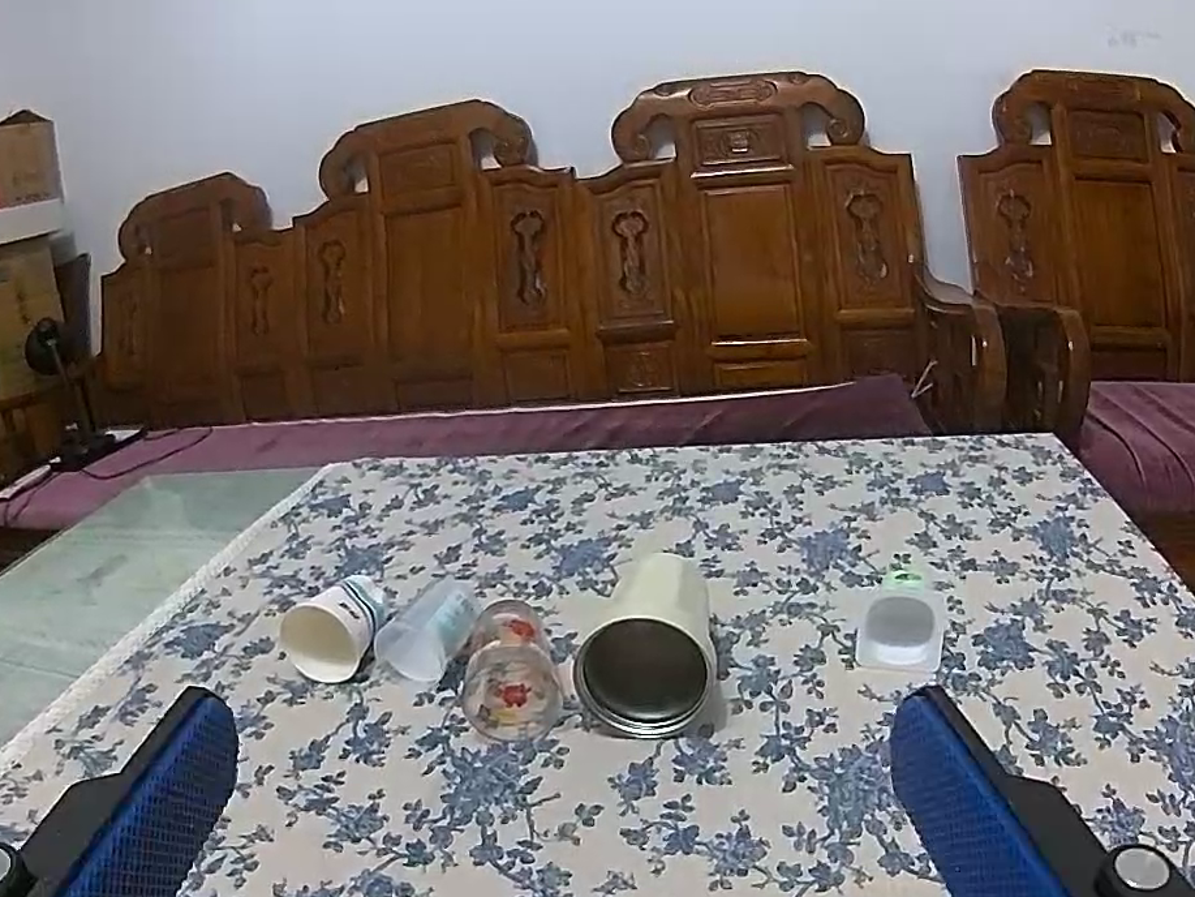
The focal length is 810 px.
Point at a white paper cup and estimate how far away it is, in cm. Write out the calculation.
Position in the image: (326, 632)
Endpoints: (314, 597), (363, 663)
Apparent size = sqrt((363 - 314)^2 + (663 - 597)^2) = 82 px
Actual size ≈ 6.4 cm
Distance = focal length * actual size / apparent size = 810 * 6.4 / 82 = 63.2 cm
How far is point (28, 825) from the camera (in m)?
0.45
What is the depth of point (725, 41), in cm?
148.3
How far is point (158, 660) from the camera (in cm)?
66.0
